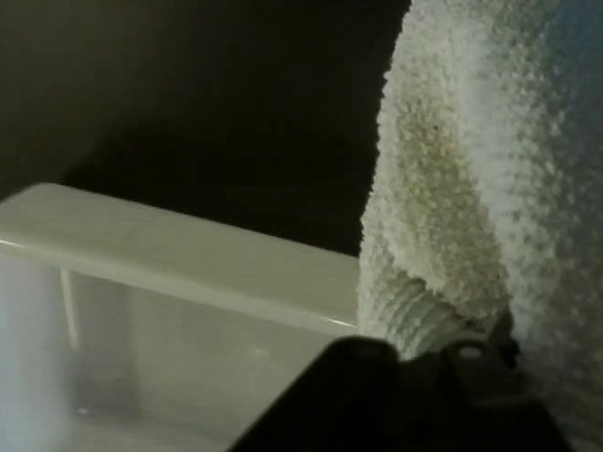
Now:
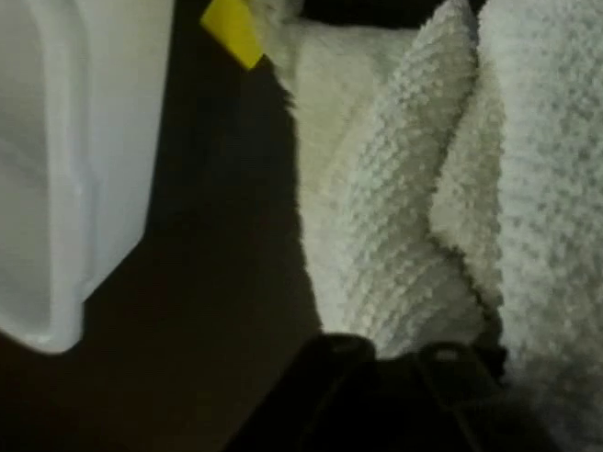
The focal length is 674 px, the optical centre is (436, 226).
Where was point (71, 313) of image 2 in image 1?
out of view
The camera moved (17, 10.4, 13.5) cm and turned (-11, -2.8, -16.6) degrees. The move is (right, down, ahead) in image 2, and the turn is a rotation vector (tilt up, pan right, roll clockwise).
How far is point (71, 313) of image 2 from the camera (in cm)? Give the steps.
Match in image 1: out of view, so can't triangulate
Depth ≈ 37.1 cm
